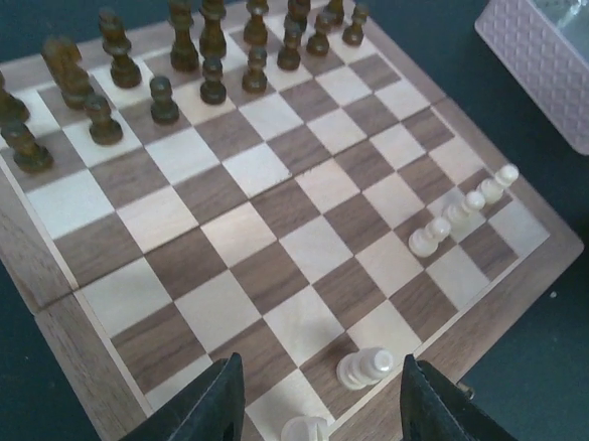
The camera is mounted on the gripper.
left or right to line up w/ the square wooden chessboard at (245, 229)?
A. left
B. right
A
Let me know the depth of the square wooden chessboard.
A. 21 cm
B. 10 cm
A
